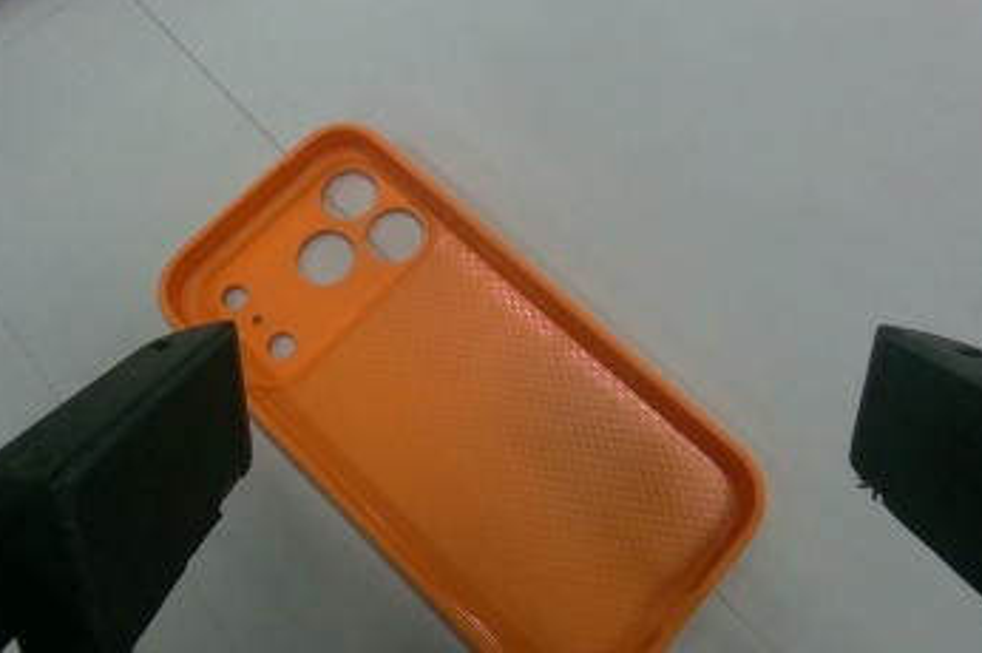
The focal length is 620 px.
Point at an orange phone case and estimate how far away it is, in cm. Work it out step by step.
Pixel: (458, 427)
Edge pixels: (352, 520), (569, 303)
Apparent size = √((569 − 352)² + (520 − 303)²) = 307 px
Real size ≈ 7.7 cm
Distance = focal length × real size ÷ apparent size = 620 × 7.7 ÷ 307 = 15.6 cm
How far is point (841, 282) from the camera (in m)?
0.167
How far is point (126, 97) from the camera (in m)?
0.197
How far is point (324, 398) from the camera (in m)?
0.162
